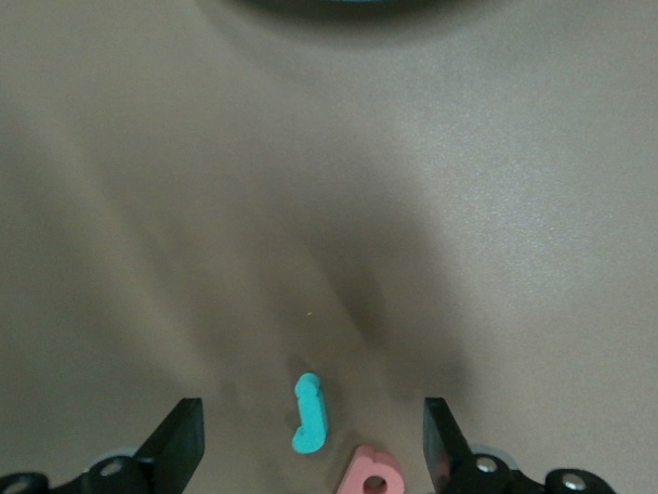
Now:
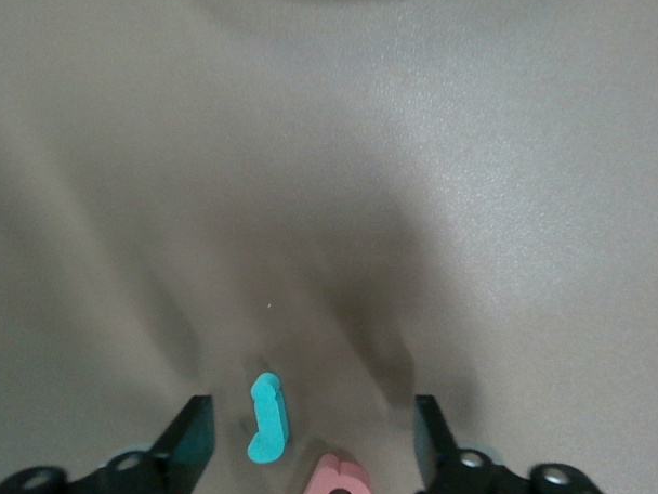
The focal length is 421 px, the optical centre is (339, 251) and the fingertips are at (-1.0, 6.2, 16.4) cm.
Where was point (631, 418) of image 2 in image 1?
[639, 411]
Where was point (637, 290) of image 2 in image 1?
[640, 295]
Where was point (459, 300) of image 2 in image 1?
[478, 306]
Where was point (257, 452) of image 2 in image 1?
[300, 443]
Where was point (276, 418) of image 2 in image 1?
[317, 413]
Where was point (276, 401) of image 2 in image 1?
[317, 398]
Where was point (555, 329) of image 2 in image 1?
[566, 331]
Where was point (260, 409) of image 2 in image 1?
[303, 405]
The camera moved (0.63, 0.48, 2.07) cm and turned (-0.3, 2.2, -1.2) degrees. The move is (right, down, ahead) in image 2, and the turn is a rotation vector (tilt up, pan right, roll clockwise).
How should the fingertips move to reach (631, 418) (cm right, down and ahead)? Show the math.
In image 1: (639, 411)
Lens distortion: small
With the camera's turn undone = (639, 411) rotated by (0.3, -2.2, 1.2) degrees = (611, 410)
Disparity in x = 611 - 631 = -20 px
Pixels from centre = 611 - 339 = 272 px
Depth = (focal length * move right - pixels from centre * move ahead) / disparity = (421 * 0.63 - 272 * 2.07) / (-20) = (265.23 - 563.04) / (-20) = -297.81 / (-20) = 14.9 cm
Right of the camera ≈ 10.5 cm
Down from the camera ≈ 6.0 cm
Offset = (right, down, depth) - fingertips = (10.5, 6.0, 14.9) - (-1.0, 6.2, 16.4) = (11.5, -0.2, -1.5) cm
If I closed now, would that point be between the fingertips? no
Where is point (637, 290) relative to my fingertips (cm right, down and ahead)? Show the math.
In image 1: (640, 295)
Lens distortion: small
With the camera's turn undone = (640, 295) rotated by (0.3, -2.2, 1.2) degrees = (615, 298)
Disparity in x = 615 - 637 = -22 px
Pixels from centre = 615 - 339 = 276 px
Depth = (focal length * move right - pixels from centre * move ahead) / disparity = (421 * 0.63 - 276 * 2.07) / (-22) = (265.23 - 571.32) / (-22) = -306.09 / (-22) = 13.9 cm
Right of the camera ≈ 10.0 cm
Down from the camera ≈ 1.3 cm
Offset = (right, down, depth) - fingertips = (10.0, 1.3, 13.9) - (-1.0, 6.2, 16.4) = (11.0, -4.9, -2.5) cm
If I closed now, would that point be between the fingertips? no
